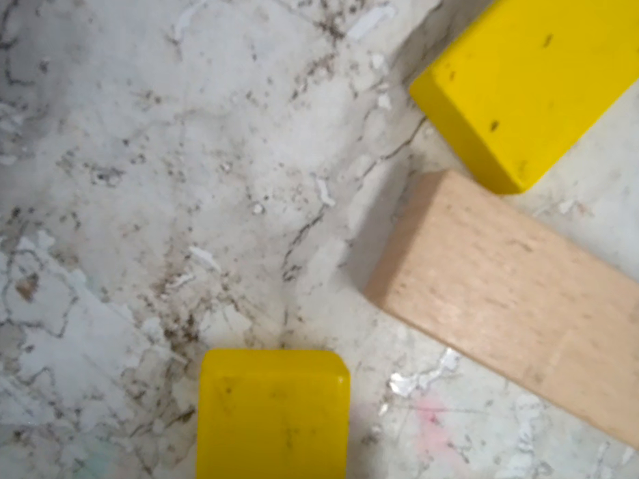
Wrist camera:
(1) Depth reading at the point at (229, 100)?
Solution: 98 millimeters
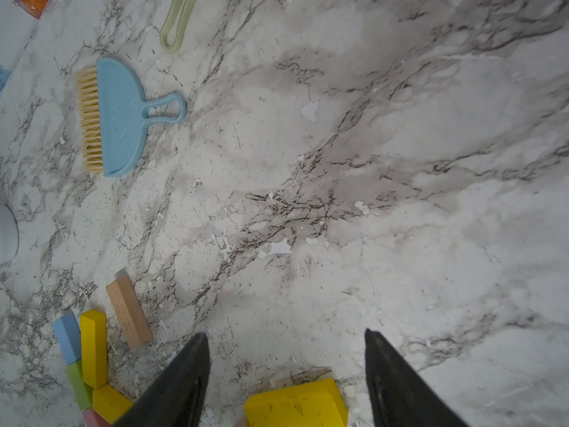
(2) Depth reading at the blue dustpan at (121, 115)?
Solution: 257 millimeters
